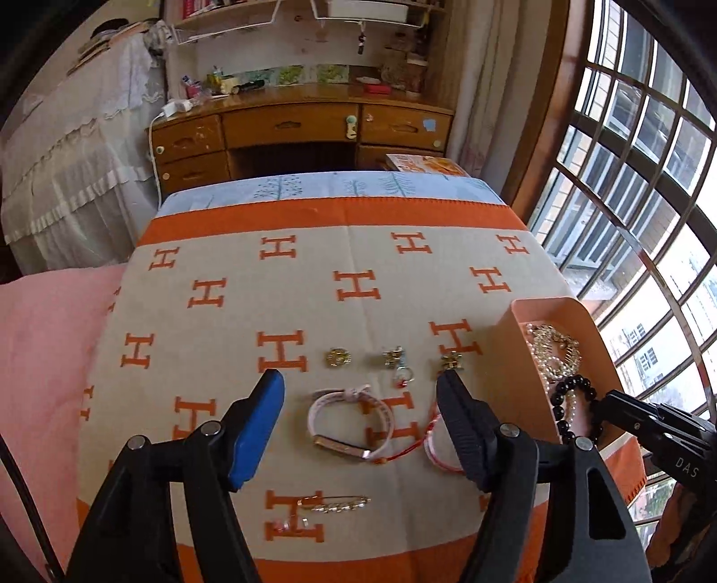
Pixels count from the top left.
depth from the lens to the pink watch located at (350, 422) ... 21 cm.
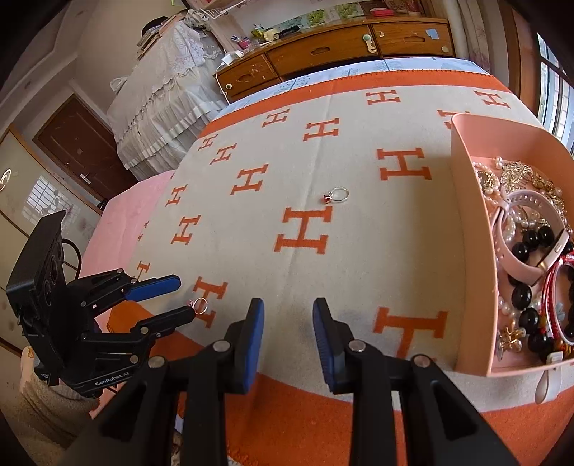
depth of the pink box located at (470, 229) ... 10 cm.
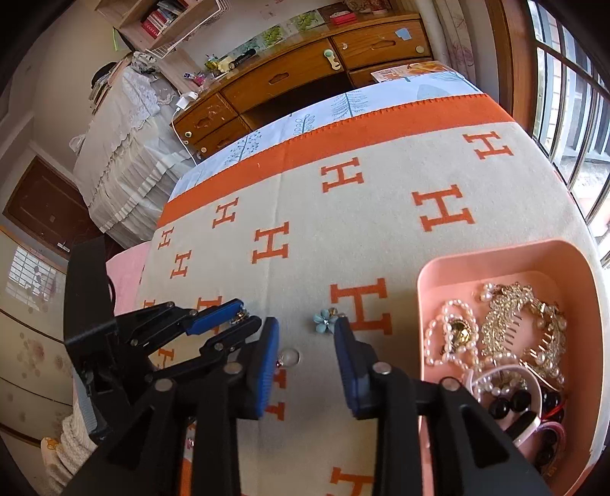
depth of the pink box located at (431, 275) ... 13 cm.
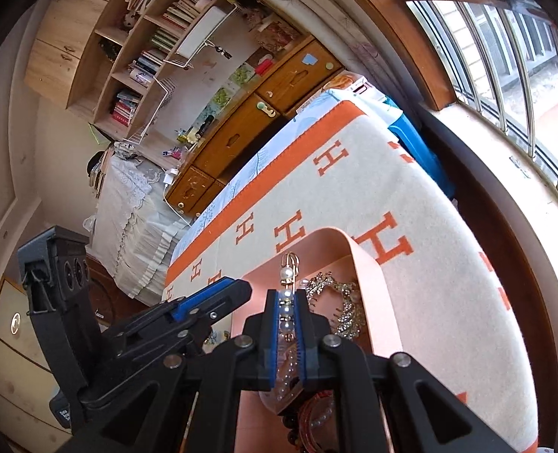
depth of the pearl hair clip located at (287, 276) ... 13 cm.
